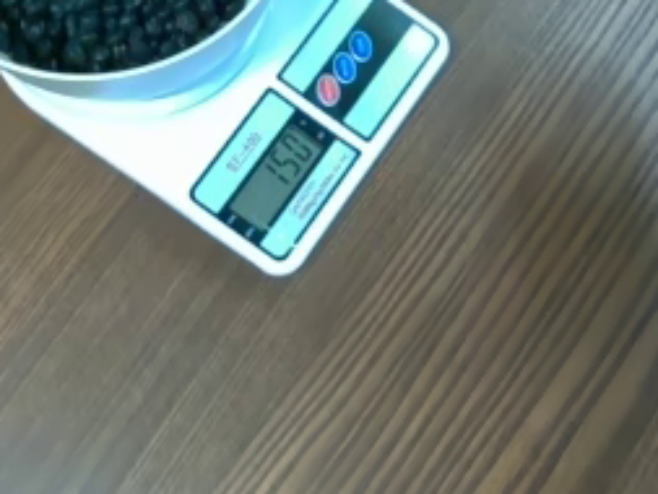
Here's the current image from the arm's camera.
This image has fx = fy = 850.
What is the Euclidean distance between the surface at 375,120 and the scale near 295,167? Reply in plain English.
Somewhere around 4.7 cm.
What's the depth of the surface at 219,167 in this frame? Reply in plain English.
Maybe 39.9 cm.
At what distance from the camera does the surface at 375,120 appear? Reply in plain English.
The camera is 41.3 cm from the surface at 375,120.
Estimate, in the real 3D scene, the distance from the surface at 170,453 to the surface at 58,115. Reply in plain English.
It comes to 17.0 cm.
